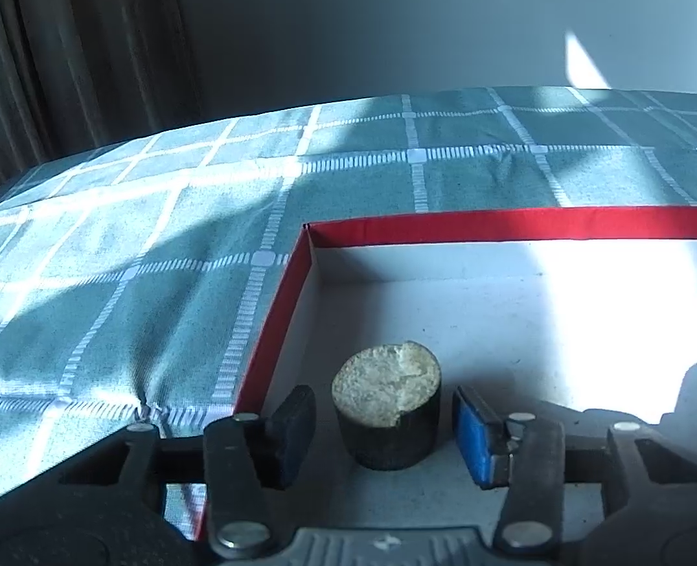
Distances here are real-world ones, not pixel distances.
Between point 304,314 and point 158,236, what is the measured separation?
0.152 metres

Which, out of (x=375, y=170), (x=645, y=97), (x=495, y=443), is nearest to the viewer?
(x=495, y=443)

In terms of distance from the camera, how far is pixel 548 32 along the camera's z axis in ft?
2.634

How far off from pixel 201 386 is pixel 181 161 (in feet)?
0.900

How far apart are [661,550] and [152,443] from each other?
0.305 ft

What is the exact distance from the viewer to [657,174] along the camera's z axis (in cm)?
28.5

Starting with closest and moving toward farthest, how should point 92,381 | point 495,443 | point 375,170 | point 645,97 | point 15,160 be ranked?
point 495,443, point 92,381, point 375,170, point 645,97, point 15,160

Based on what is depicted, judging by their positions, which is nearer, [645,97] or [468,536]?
[468,536]

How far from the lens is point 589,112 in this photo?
387mm

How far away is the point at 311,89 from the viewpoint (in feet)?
3.426

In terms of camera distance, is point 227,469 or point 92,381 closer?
point 227,469

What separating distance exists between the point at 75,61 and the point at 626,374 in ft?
3.116

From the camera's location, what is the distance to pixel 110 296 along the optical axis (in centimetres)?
26.0

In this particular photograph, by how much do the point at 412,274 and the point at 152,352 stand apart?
131 millimetres

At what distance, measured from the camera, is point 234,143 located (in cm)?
42.1

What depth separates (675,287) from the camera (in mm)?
193

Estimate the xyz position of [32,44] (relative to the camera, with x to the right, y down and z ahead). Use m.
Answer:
(-0.588, -0.429, 0.663)

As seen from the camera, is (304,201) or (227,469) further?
(304,201)

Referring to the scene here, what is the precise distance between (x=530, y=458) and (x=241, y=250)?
223mm

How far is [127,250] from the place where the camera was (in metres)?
0.299

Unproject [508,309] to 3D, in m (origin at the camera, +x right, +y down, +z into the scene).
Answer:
(0.070, 0.012, 0.203)

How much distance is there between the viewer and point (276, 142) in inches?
15.87

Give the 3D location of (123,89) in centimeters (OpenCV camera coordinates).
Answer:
(-51.2, -42.8, 94.0)
